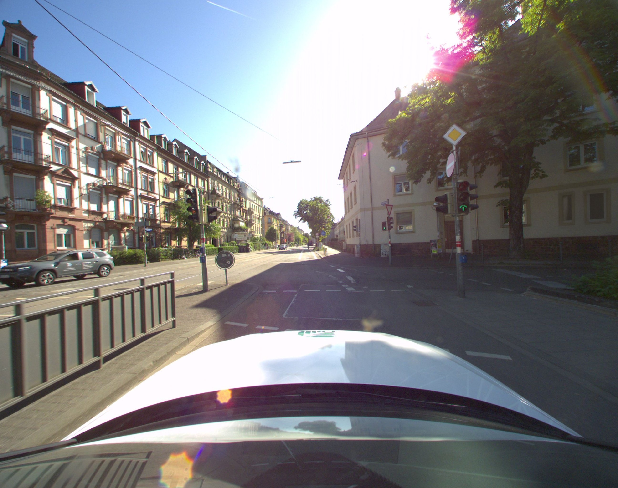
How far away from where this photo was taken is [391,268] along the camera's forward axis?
519 inches

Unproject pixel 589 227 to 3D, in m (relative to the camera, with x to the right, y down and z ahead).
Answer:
(15.66, -0.83, 13.13)

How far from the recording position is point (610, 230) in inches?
497

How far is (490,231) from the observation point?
15.8m

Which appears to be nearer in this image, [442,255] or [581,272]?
[581,272]

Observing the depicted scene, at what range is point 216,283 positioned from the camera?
30.5 feet

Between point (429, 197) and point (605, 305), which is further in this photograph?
point (429, 197)

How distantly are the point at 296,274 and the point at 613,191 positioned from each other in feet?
57.9

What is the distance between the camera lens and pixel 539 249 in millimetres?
14374

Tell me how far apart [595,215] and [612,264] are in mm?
12767

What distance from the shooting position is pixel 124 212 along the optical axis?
27036 millimetres

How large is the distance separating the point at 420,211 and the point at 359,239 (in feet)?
17.2

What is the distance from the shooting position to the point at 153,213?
3153 centimetres

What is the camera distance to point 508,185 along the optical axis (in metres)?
12.1

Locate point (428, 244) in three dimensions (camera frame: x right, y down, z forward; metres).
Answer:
(8.80, 0.16, 17.65)

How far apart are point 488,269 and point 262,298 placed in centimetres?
1053

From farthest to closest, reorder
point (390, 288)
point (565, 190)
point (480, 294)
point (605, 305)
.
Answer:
point (565, 190) → point (390, 288) → point (480, 294) → point (605, 305)

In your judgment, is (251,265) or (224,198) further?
(224,198)

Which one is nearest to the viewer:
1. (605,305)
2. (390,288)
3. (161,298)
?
(161,298)

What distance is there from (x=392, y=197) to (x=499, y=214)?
23.3ft

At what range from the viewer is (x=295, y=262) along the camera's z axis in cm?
1957

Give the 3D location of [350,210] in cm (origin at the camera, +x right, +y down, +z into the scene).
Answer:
(411, -352, 2546)

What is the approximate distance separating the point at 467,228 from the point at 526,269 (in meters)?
7.18
